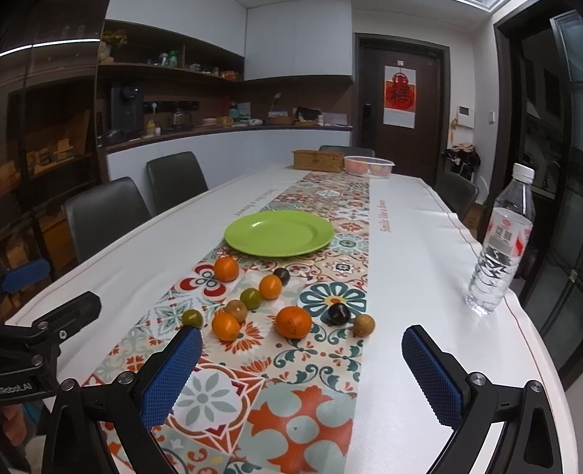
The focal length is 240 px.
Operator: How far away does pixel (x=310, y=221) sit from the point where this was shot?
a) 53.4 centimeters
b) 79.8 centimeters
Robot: a) 53.4 centimeters
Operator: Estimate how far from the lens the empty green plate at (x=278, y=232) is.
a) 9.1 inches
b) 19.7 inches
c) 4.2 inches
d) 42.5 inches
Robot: b) 19.7 inches
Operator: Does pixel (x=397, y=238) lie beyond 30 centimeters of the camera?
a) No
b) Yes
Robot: b) Yes
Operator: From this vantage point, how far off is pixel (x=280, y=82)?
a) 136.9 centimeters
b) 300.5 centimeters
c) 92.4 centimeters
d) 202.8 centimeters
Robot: d) 202.8 centimeters
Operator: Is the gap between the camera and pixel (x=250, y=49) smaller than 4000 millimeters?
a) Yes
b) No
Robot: a) Yes
